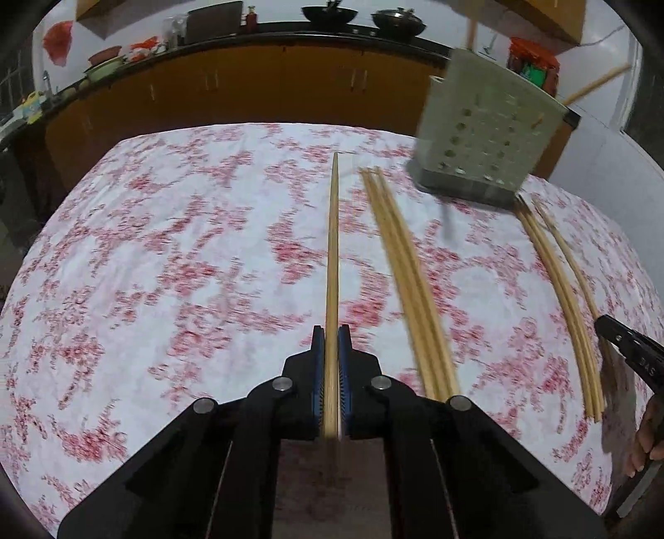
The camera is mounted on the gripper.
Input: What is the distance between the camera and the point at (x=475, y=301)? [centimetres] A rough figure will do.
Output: 16cm
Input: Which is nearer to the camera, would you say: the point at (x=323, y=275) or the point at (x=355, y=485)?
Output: the point at (x=355, y=485)
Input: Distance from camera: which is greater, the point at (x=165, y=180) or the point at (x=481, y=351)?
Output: the point at (x=165, y=180)
